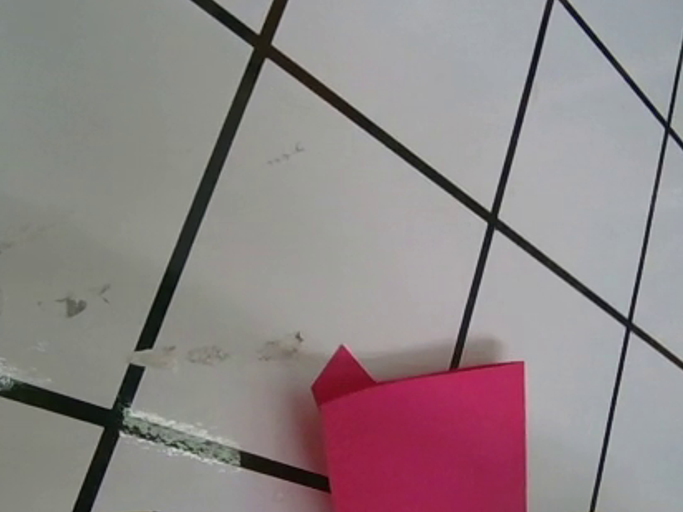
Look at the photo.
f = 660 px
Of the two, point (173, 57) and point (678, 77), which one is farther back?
Point (678, 77), by depth.

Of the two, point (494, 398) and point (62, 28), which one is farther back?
Point (494, 398), by depth.

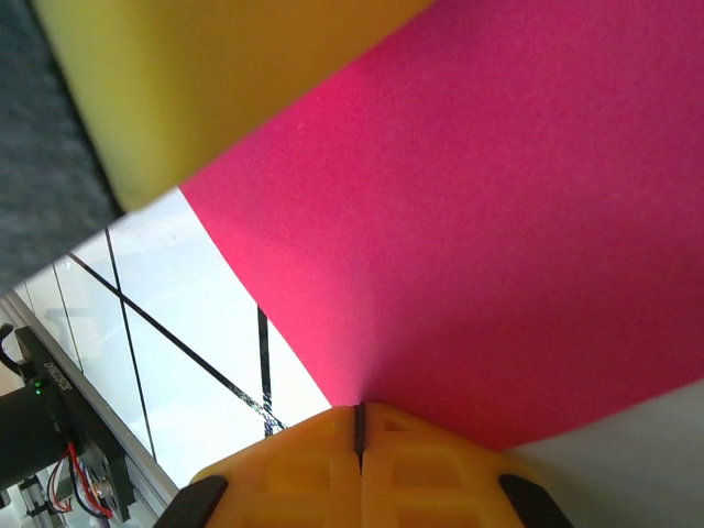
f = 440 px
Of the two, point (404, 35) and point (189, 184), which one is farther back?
Point (189, 184), by depth.

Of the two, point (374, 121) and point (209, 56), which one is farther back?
Point (374, 121), by depth.

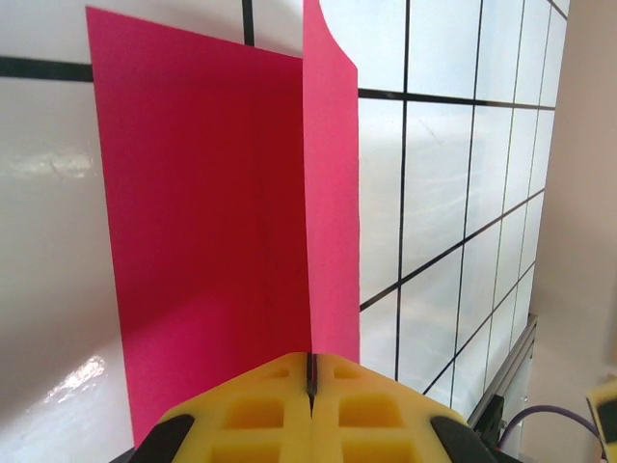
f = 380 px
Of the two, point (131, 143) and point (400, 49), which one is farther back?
Point (400, 49), by depth.

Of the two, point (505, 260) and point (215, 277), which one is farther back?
Point (505, 260), by depth.

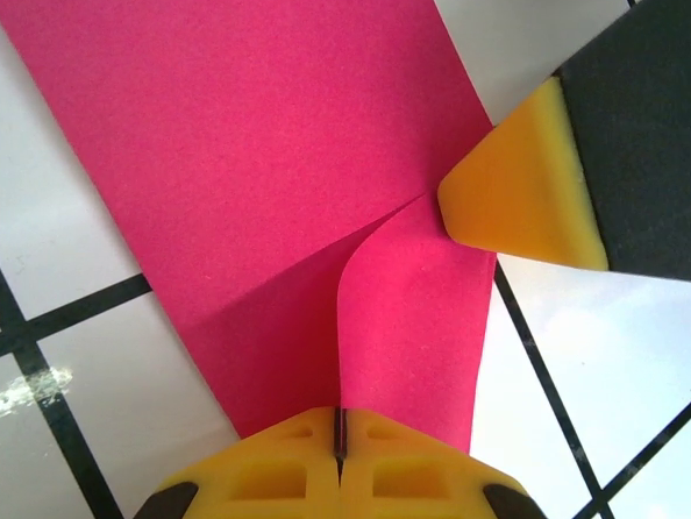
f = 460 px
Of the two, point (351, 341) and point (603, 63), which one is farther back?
Point (351, 341), by depth.

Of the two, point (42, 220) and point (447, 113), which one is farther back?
Point (447, 113), by depth.

